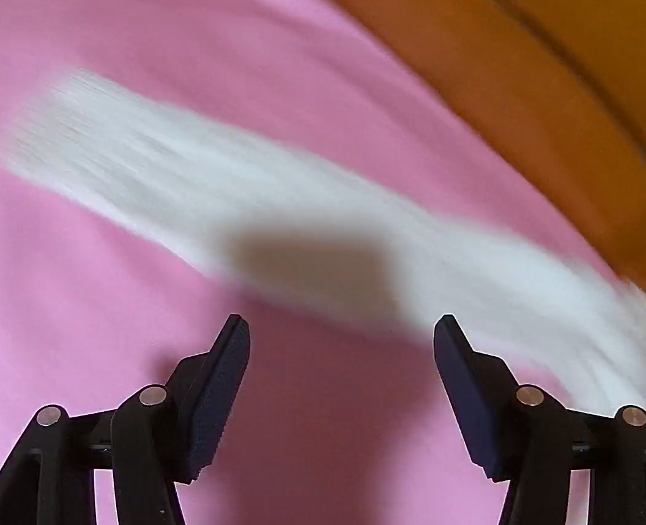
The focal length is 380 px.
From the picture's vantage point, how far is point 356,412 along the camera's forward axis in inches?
6.54

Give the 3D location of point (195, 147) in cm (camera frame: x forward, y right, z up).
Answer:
(19.7, -7.3, 6.3)

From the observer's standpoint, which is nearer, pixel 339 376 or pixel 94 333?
pixel 94 333

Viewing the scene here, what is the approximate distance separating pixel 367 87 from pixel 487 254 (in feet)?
0.619

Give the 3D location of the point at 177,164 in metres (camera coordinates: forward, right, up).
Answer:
(0.187, -0.078, 0.051)

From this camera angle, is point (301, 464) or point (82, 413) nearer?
point (82, 413)

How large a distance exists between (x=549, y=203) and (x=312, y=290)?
38.8cm

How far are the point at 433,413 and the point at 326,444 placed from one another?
0.063 meters

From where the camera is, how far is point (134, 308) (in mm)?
146

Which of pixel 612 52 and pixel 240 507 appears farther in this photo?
pixel 612 52

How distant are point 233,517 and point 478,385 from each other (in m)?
0.109

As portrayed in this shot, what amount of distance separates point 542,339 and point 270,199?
221 mm

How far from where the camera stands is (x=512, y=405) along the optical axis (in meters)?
0.072

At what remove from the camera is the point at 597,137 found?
36.3 centimetres

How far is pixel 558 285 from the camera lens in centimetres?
29.3

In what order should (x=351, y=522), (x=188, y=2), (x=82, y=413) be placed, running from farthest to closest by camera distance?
1. (x=188, y=2)
2. (x=351, y=522)
3. (x=82, y=413)

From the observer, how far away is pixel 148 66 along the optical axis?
20.9cm

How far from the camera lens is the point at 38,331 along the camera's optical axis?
0.121m

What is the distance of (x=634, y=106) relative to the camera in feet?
1.022

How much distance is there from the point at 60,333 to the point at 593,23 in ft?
1.720

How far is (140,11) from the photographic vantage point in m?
0.231

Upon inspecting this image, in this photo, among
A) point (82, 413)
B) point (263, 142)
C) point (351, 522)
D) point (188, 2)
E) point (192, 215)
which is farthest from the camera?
point (188, 2)

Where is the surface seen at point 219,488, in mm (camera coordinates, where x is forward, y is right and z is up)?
(126, -42, -90)
